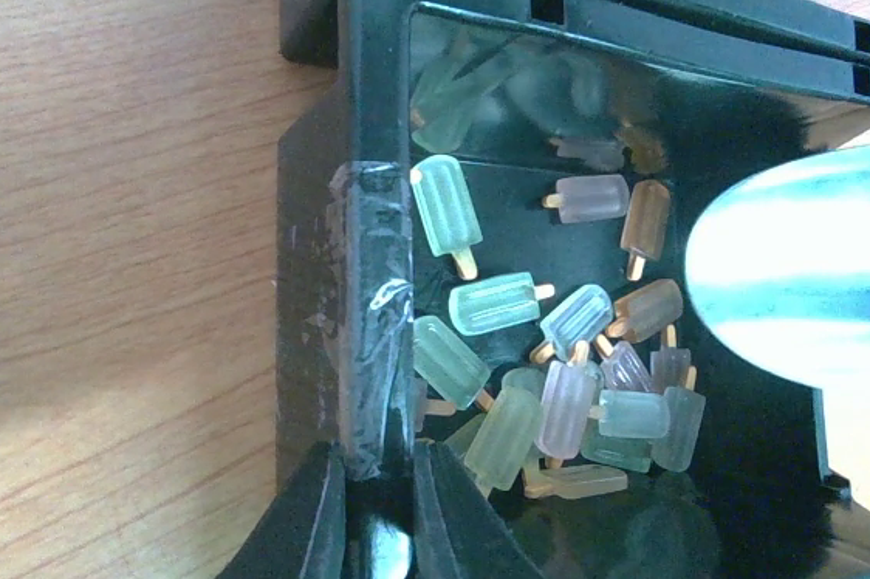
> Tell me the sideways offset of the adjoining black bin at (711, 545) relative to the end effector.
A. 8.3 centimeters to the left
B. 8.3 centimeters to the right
B. 8.3 centimeters to the right
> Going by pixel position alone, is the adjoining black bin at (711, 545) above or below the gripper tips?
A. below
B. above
A. below
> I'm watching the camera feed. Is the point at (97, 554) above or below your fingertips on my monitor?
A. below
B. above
A. below
